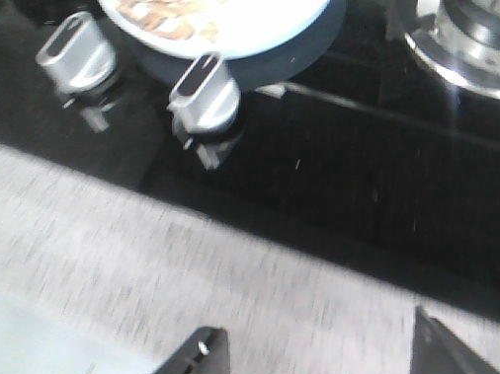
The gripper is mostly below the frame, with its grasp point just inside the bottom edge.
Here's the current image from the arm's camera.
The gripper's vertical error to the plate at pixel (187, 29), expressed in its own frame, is 8.0 cm up.
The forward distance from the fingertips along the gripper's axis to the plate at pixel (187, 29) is 29.2 cm.
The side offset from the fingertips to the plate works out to 9.5 cm to the left.
